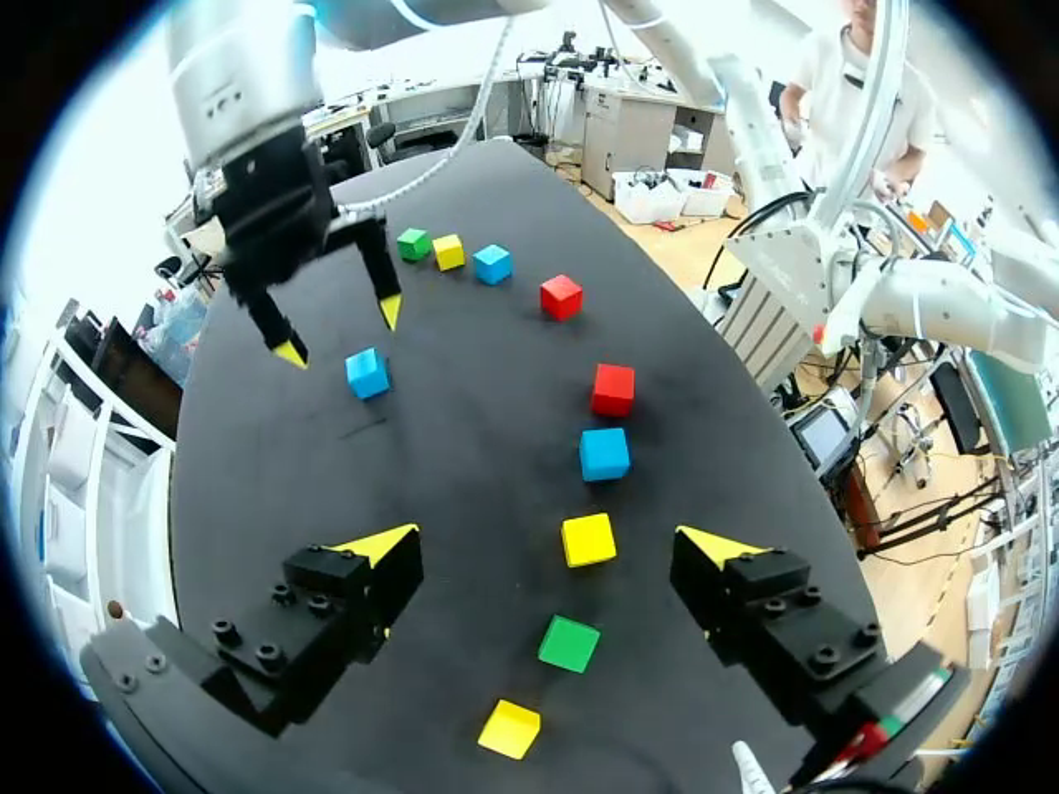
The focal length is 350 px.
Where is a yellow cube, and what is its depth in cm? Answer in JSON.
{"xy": [589, 538], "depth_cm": 21.4}
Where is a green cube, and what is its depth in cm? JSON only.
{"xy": [570, 642], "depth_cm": 18.0}
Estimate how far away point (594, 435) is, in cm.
25.0
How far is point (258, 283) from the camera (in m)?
0.129
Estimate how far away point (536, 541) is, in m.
0.240
